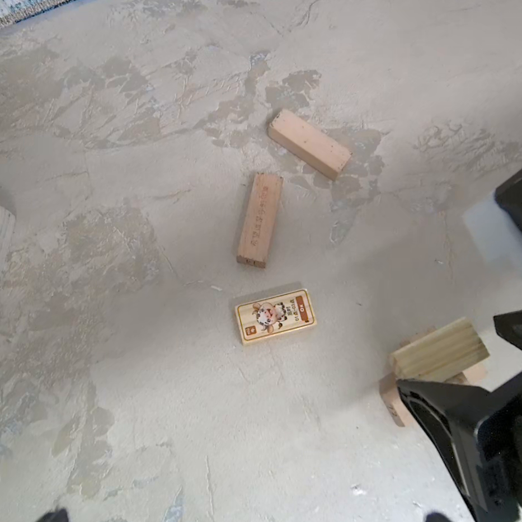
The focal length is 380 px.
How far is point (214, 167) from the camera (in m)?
0.34
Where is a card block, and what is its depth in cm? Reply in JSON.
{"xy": [276, 316], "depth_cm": 29.2}
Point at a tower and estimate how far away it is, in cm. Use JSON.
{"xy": [436, 358], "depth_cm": 25.4}
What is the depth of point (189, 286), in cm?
31.4
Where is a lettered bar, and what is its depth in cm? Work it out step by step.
Location: (259, 220)
Endpoints: (250, 265), (269, 173)
Size in pixels = sqrt((269 - 250)^2 + (265 - 173)^2) = 94 px
Actual size: about 7.9 cm
Distance = focal length * actual size / size in pixels = 380 * 7.9 / 94 = 31.9 cm
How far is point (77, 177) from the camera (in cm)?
34.2
